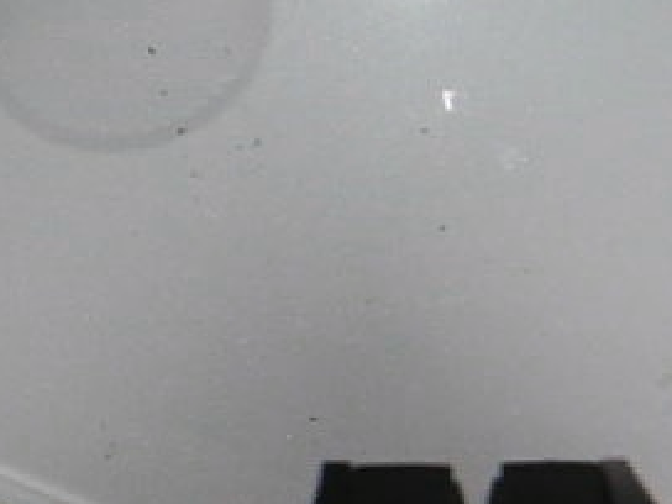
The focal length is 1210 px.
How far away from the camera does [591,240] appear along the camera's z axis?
359mm

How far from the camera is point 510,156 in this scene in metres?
0.370

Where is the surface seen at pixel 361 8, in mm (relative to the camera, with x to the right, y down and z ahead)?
(8, -78, 392)

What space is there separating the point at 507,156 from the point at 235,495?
0.421 ft

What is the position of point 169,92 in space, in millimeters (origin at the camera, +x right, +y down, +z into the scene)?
(-52, -50, 387)

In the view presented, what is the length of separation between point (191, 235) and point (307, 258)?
36mm

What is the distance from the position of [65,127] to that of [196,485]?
0.120 m

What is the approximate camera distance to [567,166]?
368mm

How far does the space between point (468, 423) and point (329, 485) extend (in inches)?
9.38

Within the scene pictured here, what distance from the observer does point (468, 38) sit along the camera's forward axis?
38.5 cm

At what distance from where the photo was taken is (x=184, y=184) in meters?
0.376

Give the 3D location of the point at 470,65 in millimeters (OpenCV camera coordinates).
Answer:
(43, -59, 382)

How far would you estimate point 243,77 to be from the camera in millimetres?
387

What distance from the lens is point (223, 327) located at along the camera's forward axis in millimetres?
359

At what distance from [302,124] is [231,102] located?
24 mm

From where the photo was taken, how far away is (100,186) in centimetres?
37.8

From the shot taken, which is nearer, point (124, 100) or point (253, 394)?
point (253, 394)

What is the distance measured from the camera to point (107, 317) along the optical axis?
14.31 inches

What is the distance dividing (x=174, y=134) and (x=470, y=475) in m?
0.139

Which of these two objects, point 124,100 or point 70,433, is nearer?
point 70,433
